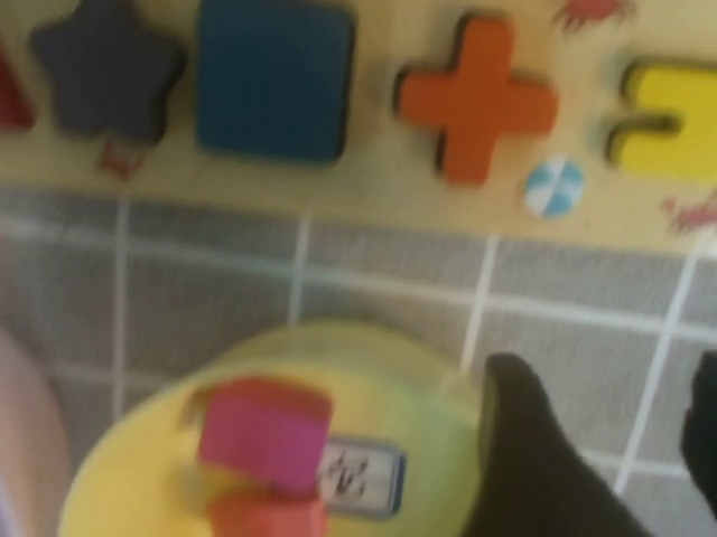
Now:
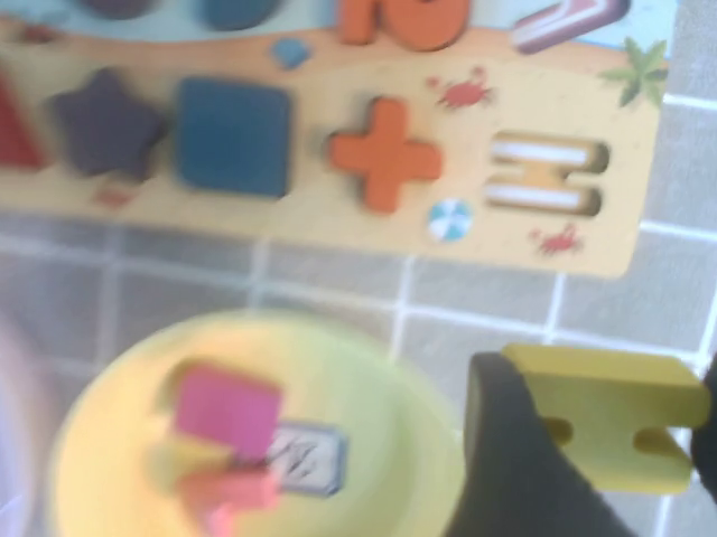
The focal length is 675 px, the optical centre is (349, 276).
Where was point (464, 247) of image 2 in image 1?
[570, 224]
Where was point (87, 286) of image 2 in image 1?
[97, 272]
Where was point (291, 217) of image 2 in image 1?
[342, 188]
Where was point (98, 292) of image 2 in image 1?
[110, 279]
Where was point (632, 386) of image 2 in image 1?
out of view
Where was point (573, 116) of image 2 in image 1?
out of view
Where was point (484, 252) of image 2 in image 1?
[596, 228]
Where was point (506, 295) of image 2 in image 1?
[621, 279]
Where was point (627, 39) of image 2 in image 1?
out of view
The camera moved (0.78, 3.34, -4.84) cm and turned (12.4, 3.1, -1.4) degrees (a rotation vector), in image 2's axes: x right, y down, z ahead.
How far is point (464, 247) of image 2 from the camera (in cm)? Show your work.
Same point in image 1: (570, 224)
Lens distortion: small
Corrected for the turn = (570, 224) rotated by (-12.4, -3.1, 1.4) degrees = (531, 375)
Disparity in y = 375 − 247 = 128 px
Pixels from centre = 375 − 276 = 99 px
Depth = (focal length × move down − pixels from centre × move ahead) ÷ disparity = (675 × 3.34 − 99 × (-4.84)) ÷ 128 = (2254.5 − (-479.16)) ÷ 128 = 2733.66 ÷ 128 = 21.4 cm
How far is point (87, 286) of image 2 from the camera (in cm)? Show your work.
Same point in image 1: (97, 272)
Lens distortion: small
Corrected for the turn = (97, 272) rotated by (-12.4, -3.1, 1.4) degrees = (47, 415)
Disparity in y = 415 − 286 = 129 px
Pixels from centre = 415 − 276 = 139 px
Depth = (focal length × move down − pixels from centre × move ahead) ÷ disparity = (675 × 3.34 − 139 × (-4.84)) ÷ 129 = (2254.5 − (-672.76)) ÷ 129 = 2927.26 ÷ 129 = 22.7 cm
